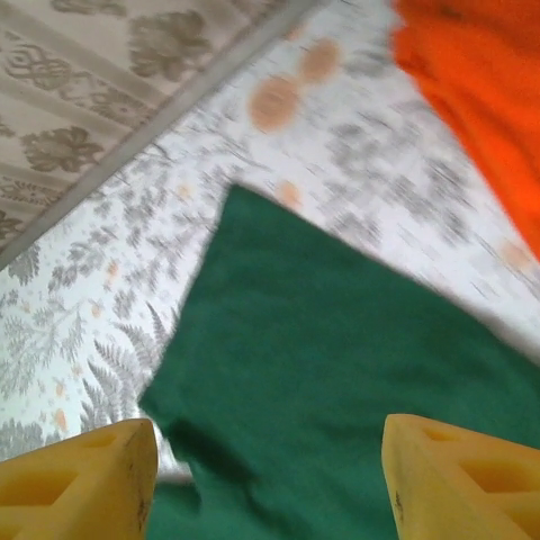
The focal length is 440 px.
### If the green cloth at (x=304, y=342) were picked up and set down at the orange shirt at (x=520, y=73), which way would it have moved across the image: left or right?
Right.

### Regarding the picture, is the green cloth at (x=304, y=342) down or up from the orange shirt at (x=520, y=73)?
Down.

